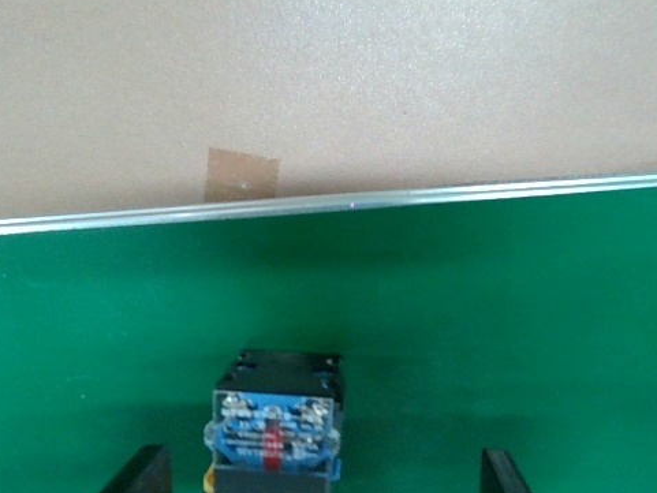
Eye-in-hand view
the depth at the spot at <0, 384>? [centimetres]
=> The spot at <0, 384> sits about 17.4 cm away.
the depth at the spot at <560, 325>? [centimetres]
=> The spot at <560, 325> sits about 15.1 cm away.
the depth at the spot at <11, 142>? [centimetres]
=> The spot at <11, 142> sits about 22.9 cm away.
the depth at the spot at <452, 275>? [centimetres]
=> The spot at <452, 275> sits about 15.1 cm away.
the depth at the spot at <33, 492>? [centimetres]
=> The spot at <33, 492> sits about 18.2 cm away.
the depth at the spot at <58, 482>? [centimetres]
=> The spot at <58, 482> sits about 18.1 cm away.
